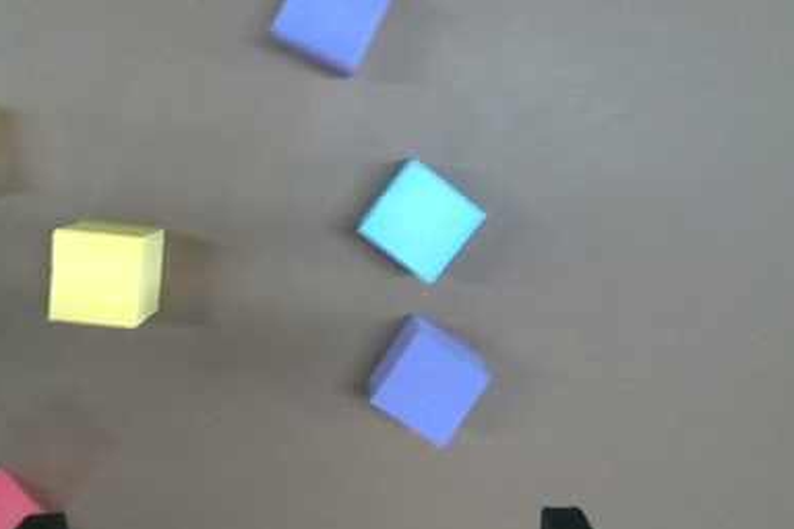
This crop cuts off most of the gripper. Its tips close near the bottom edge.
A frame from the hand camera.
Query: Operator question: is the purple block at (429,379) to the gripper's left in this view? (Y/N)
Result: N
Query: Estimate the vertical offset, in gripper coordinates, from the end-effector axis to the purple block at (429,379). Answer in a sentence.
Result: The TCP, moving up or down in the gripper's own frame to center on the purple block at (429,379), needs to go 8.4 centimeters down.
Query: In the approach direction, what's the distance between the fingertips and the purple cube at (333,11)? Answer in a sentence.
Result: Projected onto the approach axis, the distance from the fingertips to the purple cube at (333,11) comes to 37.7 centimeters.
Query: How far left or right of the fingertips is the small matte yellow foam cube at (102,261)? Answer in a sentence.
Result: The lateral offset of the small matte yellow foam cube at (102,261) from the gripper fingertips is 15.7 centimeters to the left.
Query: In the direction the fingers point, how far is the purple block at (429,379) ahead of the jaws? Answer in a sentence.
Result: Along where the gripper points, the separation between its tips and the purple block at (429,379) is 37.3 centimeters.
